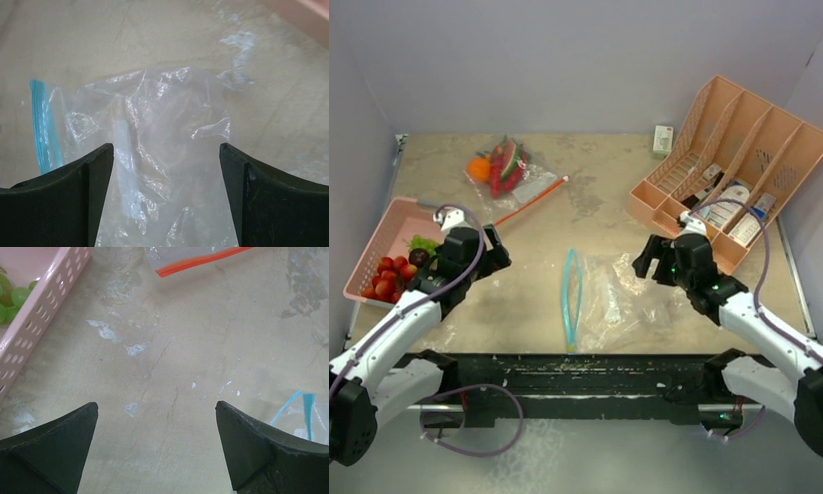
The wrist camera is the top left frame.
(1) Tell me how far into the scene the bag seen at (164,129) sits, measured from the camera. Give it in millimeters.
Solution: Close to 238 mm.
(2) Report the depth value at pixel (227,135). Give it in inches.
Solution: Depth: 8.3 in.
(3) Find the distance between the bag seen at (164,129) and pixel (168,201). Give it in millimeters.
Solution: Around 87 mm, point to point.
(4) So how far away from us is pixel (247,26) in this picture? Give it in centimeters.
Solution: Depth: 19.5 cm.
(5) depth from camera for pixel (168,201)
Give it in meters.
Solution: About 0.243 m.
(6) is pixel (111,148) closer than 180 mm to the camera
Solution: Yes
